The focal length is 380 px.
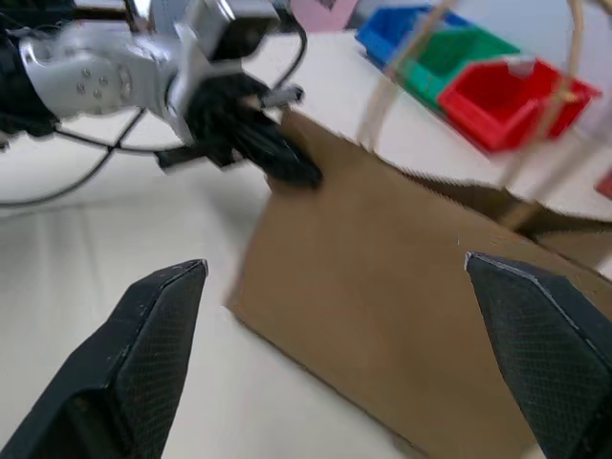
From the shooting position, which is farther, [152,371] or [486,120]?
[486,120]

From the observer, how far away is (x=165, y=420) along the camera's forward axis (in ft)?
0.24

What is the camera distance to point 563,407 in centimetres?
6.6

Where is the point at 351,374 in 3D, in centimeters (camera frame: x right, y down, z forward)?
(3.2, 9.3, 24.0)

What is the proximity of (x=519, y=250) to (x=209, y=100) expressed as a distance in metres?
0.20

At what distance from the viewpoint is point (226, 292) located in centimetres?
30.7

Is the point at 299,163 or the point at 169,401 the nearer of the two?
the point at 169,401

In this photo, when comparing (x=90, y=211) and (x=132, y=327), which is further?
(x=90, y=211)

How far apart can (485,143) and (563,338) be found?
550 millimetres

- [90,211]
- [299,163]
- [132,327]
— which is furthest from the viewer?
[90,211]

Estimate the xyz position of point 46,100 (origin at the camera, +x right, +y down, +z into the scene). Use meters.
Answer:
(-0.179, -0.090, 0.262)

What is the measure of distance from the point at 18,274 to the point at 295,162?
0.24 metres

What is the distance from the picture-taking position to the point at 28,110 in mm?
262

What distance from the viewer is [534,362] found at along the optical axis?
74 millimetres

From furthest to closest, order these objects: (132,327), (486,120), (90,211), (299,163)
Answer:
(486,120)
(90,211)
(299,163)
(132,327)

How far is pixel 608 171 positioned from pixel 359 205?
0.56 m

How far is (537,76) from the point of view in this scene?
574mm

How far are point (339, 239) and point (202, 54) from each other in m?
0.14

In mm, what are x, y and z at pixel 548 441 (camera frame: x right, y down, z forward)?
(46, 40, 70)

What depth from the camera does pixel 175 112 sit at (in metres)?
0.25

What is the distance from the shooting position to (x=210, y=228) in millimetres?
350

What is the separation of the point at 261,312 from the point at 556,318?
21.6 centimetres

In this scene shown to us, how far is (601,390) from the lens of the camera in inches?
2.27
